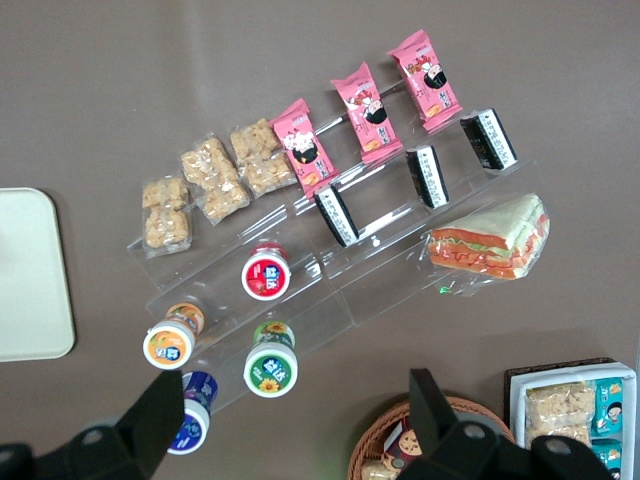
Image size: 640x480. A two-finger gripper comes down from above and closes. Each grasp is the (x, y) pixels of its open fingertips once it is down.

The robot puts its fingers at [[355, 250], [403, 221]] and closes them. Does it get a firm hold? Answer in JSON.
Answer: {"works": false, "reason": "misses"}

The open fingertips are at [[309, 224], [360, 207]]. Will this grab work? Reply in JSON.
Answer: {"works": true}

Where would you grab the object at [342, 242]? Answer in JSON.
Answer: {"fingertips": [[317, 223], [352, 204]]}

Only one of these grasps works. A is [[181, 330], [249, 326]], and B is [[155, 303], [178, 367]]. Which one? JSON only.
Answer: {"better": "B", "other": "finger_hits_object"}

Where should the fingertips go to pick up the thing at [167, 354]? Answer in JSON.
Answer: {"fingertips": [[167, 303], [182, 362]]}

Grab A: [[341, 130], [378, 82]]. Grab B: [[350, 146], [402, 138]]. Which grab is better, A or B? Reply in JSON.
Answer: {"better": "A", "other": "blocked"}

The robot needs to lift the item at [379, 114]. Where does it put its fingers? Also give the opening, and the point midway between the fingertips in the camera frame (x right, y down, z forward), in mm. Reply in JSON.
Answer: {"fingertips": [[342, 130], [386, 108]], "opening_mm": 69, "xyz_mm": [57, -172, 546]}

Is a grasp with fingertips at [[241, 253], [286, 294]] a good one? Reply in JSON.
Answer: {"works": true}

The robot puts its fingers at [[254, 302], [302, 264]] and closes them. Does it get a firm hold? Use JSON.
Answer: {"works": true}

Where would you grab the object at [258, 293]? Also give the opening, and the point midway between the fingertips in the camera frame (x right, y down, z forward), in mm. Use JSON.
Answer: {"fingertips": [[237, 262], [297, 278]], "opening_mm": 75, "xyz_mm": [-69, 36, 469]}

